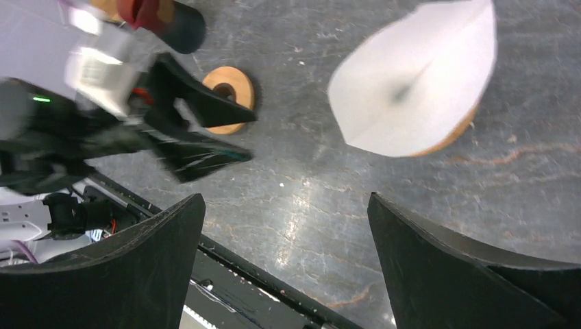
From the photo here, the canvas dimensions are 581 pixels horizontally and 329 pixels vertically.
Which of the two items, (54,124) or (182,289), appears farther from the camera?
(54,124)

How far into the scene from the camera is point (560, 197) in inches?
13.52

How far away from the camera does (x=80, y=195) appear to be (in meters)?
0.727

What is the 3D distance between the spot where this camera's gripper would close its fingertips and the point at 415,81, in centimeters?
11.9

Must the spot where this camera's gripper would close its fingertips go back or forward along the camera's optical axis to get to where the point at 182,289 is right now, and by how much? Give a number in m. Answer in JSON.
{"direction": "back", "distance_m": 0.030}

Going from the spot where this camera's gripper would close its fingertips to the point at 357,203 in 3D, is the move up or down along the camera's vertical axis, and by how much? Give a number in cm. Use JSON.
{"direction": "down", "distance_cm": 4.1}

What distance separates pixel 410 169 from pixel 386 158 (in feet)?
0.121

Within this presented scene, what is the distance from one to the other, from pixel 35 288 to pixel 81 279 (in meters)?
0.011

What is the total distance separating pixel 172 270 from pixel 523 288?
0.103 metres

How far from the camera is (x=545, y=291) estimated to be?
49 millimetres

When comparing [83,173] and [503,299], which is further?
[83,173]

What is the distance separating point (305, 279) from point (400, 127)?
0.348m

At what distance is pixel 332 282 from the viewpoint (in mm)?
457

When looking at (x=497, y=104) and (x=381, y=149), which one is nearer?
(x=381, y=149)

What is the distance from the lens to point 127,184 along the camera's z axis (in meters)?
0.662

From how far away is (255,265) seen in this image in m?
0.518

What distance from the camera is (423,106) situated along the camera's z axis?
19.4cm

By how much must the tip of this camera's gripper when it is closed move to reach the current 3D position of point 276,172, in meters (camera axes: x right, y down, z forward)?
(-0.020, -0.005, 0.354)

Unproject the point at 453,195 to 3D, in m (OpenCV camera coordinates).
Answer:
(0.218, 0.041, 0.390)

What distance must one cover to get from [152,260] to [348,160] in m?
0.384

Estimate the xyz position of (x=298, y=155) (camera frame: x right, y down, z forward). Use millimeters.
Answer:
(15, -15, 487)

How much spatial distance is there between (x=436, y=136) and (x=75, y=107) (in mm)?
337

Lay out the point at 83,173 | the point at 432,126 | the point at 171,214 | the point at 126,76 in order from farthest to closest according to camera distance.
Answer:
the point at 83,173, the point at 126,76, the point at 432,126, the point at 171,214

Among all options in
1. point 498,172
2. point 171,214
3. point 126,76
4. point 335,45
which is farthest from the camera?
point 335,45

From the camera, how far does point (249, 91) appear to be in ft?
1.641

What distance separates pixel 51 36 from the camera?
727 mm

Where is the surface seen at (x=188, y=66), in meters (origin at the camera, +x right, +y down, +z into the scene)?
(-0.204, -0.198, 0.593)
